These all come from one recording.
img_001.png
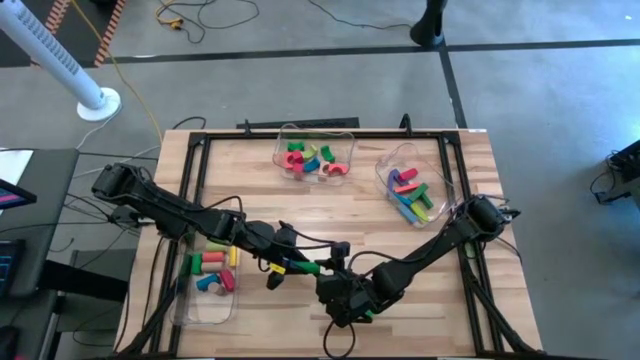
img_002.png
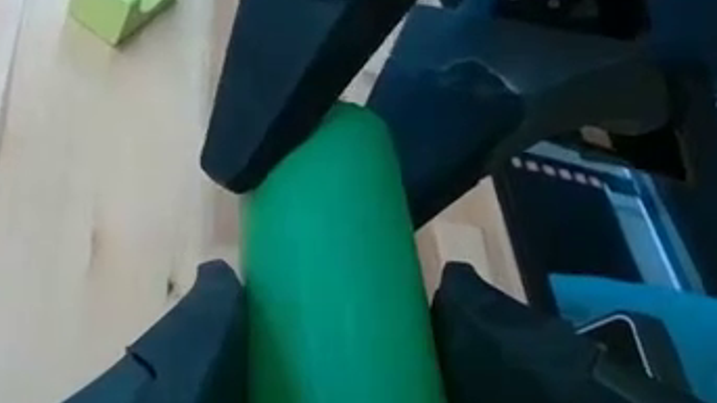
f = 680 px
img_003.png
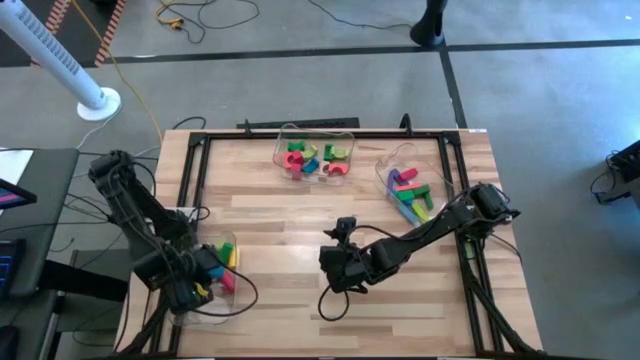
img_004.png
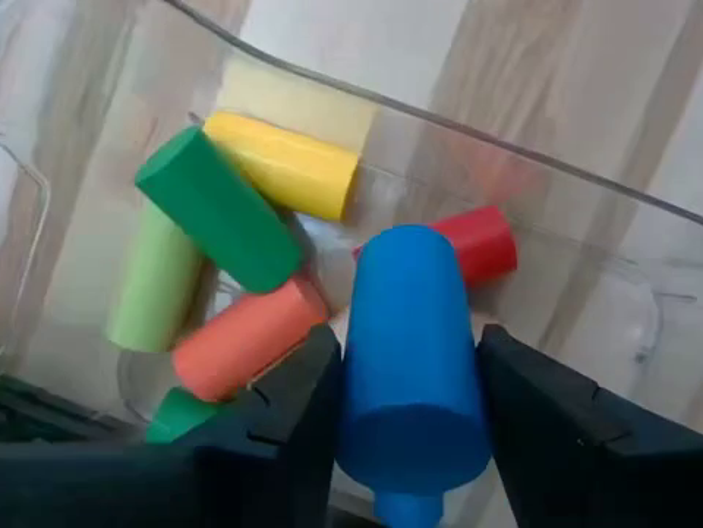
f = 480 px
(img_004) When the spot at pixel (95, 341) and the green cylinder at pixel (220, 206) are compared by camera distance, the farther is the spot at pixel (95, 341).
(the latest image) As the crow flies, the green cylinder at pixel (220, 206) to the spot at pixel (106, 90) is 9.3 cm.
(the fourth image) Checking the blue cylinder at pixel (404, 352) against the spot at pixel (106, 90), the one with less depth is the blue cylinder at pixel (404, 352).
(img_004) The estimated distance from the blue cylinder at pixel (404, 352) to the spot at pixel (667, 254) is 17.9 cm.
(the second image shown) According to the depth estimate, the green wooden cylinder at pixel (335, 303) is 9.5 cm from the camera.
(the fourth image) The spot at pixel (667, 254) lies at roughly 21.0 cm from the camera.
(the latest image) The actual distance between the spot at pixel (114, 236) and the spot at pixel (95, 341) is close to 5.0 cm.
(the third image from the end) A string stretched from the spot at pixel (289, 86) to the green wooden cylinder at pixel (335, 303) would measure 3.6 cm.
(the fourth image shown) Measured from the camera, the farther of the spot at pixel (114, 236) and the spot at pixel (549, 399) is the spot at pixel (114, 236).
